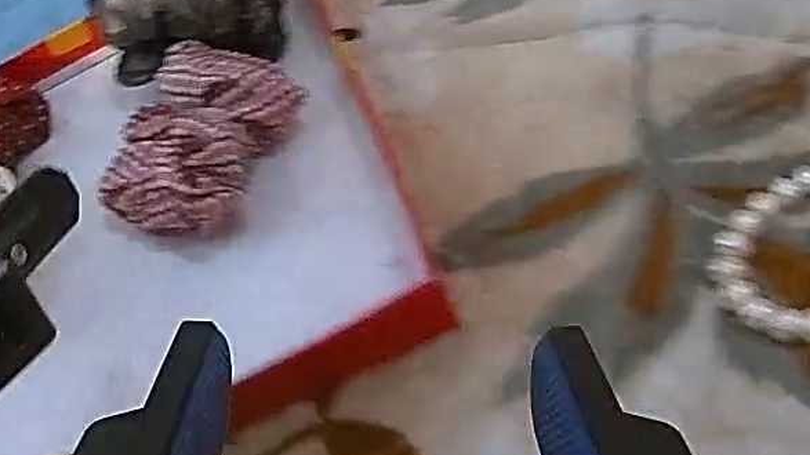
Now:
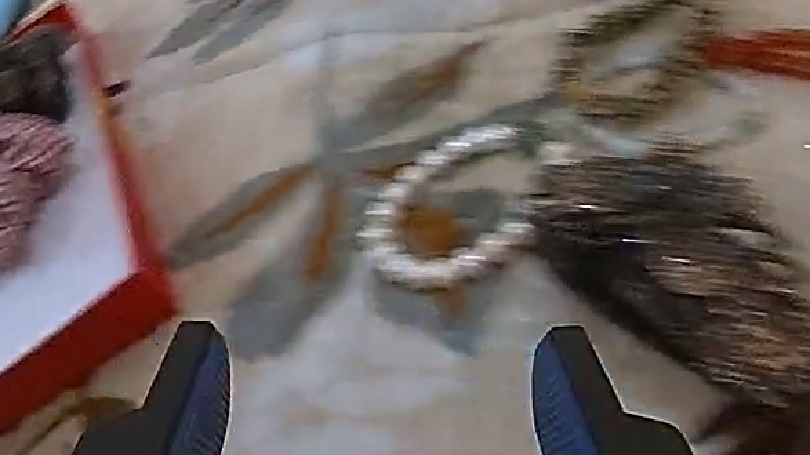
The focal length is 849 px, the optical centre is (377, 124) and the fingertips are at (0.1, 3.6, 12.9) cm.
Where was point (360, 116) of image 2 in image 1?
[685, 121]
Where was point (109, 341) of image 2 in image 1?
[372, 353]
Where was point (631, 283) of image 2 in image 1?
out of view
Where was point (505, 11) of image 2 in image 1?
out of view
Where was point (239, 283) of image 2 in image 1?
[545, 301]
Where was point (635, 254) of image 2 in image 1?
out of view
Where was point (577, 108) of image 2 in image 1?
out of view
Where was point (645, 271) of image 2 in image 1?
out of view
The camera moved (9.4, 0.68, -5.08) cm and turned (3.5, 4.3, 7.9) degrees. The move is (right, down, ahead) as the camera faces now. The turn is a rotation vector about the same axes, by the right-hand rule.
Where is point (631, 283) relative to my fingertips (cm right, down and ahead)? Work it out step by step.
In image 1: out of view, so can't triangulate
Estimated depth: about 20.0 cm
Right of the camera: about 6.2 cm
Down from the camera: about 3.9 cm
Offset = (right, down, depth) - fingertips = (6.2, 3.9, 20.0) - (0.1, 3.6, 12.9) = (6.1, 0.3, 7.1) cm
Between the fingers? no
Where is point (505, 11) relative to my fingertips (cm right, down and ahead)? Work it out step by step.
In image 1: out of view, so can't triangulate
Estimated depth: about 34.6 cm
Right of the camera = (x - centre x) * depth / focal length = (505 - 377) * 34.6 / 849 = 5.2 cm
Down from the camera = (y - centre y) * depth / focal length = (11 - 124) * 34.6 / 849 = -4.6 cm
Offset = (right, down, depth) - fingertips = (5.2, -4.6, 34.6) - (0.1, 3.6, 12.9) = (5.1, -8.2, 21.7) cm
Between the fingers? no
